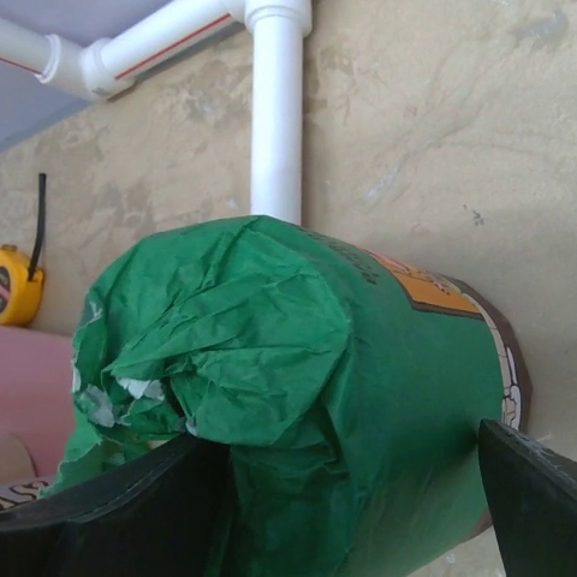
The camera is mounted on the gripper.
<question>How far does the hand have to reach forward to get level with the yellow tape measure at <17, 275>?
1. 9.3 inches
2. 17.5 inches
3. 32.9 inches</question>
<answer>1</answer>
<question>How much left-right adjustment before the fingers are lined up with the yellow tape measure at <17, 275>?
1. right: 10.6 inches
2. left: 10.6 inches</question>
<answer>2</answer>
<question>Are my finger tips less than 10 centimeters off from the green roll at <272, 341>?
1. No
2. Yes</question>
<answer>2</answer>
